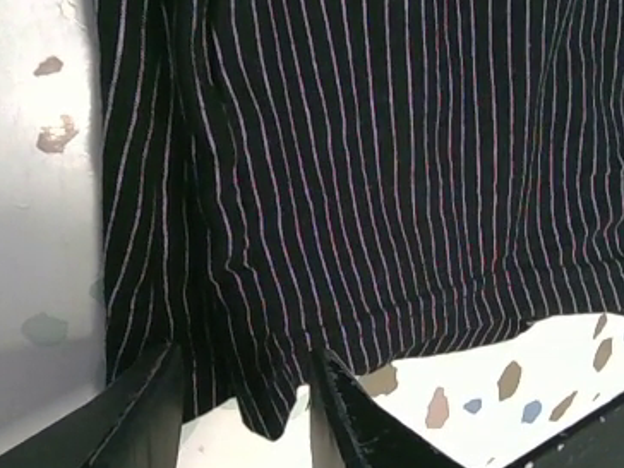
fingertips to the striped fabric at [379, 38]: 7.9 centimetres.
